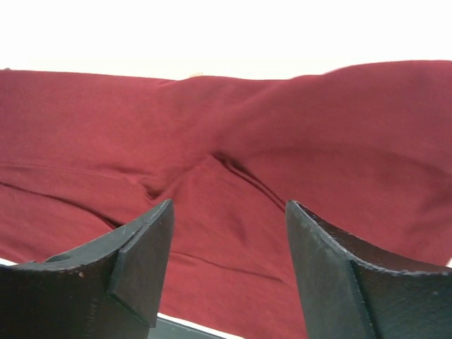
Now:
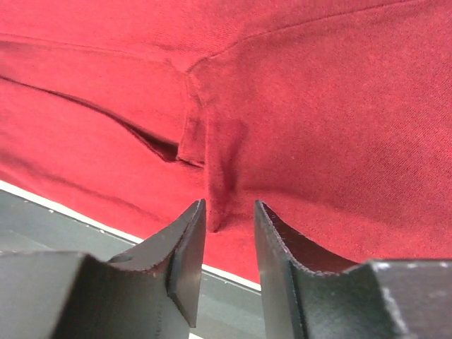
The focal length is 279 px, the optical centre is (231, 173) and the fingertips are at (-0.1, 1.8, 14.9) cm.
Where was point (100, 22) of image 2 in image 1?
[83, 156]
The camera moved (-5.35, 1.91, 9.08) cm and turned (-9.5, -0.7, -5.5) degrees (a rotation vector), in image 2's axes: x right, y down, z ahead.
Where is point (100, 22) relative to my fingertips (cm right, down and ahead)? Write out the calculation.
In image 1: (83, 156)
Lens distortion: small
With the camera's turn undone = (83, 156) rotated by (9.5, 0.7, 5.5) degrees = (88, 95)
Parallax in y = 95 - 22 = 73 px
Pixels from centre = 95 - 173 = -78 px
Depth = (focal length × move down - pixels from centre × move ahead) / parallax = (279 × 1.91 - (-78) × 9.08) / 73 = (532.89 - (-708.24)) / 73 = 1241.13 / 73 = 17.0 cm
Right of the camera ≈ -8.1 cm
Down from the camera ≈ -9.4 cm
Offset = (right, down, depth) - fingertips = (-8.1, -9.4, 17.0) - (-0.1, 1.8, 14.9) = (-8.0, -11.2, 2.1) cm
Is that point where the fingertips would close? no
